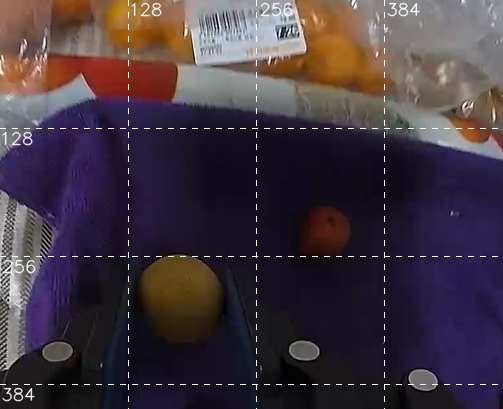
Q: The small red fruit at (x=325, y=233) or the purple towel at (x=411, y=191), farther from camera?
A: purple towel
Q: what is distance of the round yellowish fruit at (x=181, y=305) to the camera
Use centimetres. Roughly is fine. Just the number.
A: 11
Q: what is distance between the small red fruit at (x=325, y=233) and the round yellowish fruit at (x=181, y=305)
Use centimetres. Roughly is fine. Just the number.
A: 7
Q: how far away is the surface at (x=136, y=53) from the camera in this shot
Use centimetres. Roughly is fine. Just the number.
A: 18
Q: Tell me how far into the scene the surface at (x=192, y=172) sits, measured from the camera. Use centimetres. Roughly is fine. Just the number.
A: 15
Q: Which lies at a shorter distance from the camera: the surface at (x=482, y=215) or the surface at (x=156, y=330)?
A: surface at (x=156, y=330)
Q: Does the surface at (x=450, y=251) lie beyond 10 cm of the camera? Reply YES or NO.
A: YES.
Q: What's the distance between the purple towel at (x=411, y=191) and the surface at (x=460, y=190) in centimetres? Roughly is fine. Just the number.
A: 4
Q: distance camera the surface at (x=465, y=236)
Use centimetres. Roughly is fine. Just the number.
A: 21
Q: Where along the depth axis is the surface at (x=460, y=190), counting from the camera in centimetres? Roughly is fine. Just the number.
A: 21
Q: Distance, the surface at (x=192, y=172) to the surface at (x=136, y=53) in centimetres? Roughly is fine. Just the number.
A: 8
